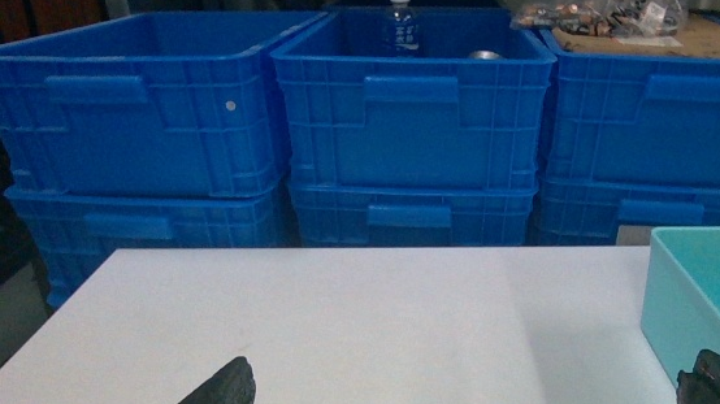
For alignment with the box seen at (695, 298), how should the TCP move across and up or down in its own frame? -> Move 187 mm right and 157 mm down.
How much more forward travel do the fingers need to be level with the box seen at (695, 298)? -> Approximately 232 mm.
